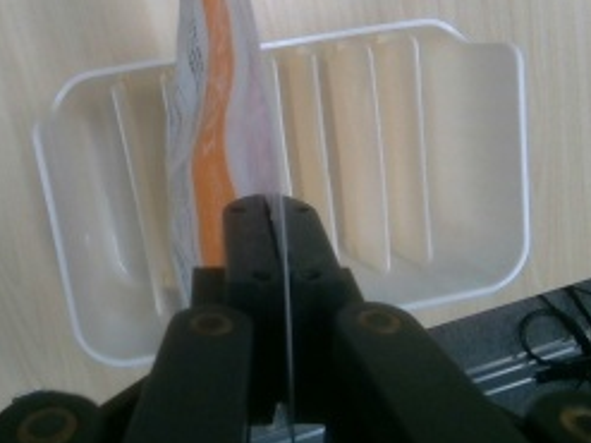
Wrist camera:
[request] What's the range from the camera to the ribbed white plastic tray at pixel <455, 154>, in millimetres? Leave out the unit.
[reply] 324
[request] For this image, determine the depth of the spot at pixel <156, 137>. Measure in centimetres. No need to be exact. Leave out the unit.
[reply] 31
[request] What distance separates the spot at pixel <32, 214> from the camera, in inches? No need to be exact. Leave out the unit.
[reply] 12
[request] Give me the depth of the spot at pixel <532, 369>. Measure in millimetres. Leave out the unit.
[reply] 1263
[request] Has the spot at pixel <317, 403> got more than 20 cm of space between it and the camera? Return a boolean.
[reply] false
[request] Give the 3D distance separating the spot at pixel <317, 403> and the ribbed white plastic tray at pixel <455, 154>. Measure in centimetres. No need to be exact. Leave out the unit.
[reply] 27
